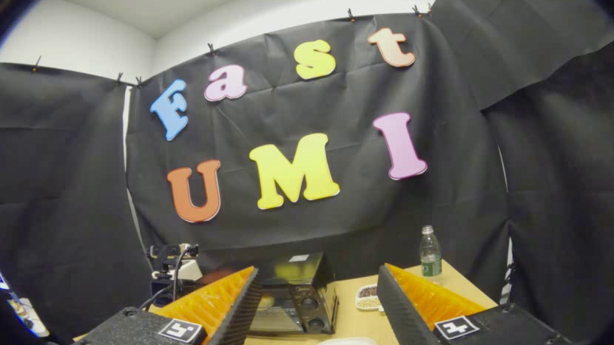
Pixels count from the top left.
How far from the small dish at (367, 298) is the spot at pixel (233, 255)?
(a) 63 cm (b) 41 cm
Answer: (a) 63 cm
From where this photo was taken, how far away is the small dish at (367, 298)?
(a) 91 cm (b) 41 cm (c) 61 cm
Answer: (c) 61 cm
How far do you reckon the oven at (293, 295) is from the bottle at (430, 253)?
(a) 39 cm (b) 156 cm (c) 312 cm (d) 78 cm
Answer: (a) 39 cm
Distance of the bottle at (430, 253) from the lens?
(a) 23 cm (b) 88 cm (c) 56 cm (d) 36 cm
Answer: (c) 56 cm
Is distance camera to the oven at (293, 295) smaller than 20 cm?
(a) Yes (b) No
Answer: (b) No
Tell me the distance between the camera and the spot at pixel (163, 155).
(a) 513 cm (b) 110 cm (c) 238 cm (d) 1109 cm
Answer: (b) 110 cm
